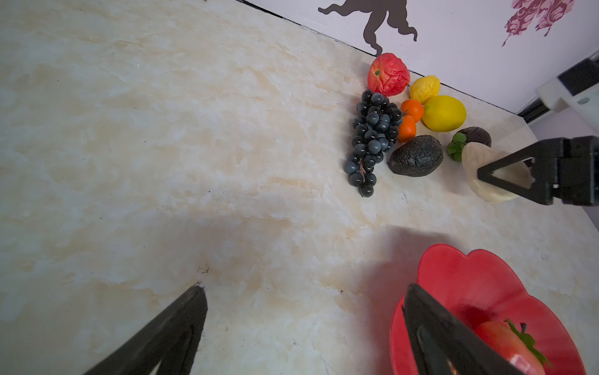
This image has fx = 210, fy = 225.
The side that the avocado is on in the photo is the right.
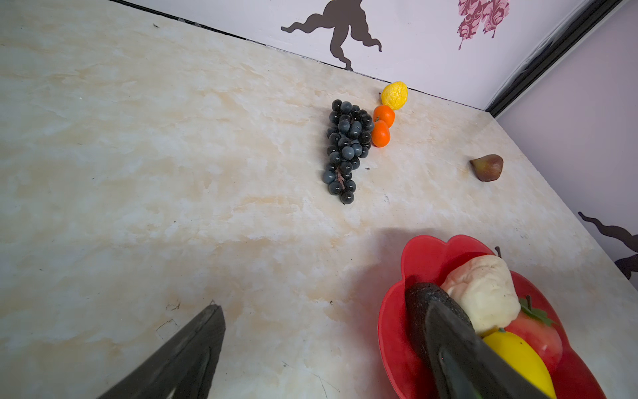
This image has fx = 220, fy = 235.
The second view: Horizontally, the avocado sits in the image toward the right.
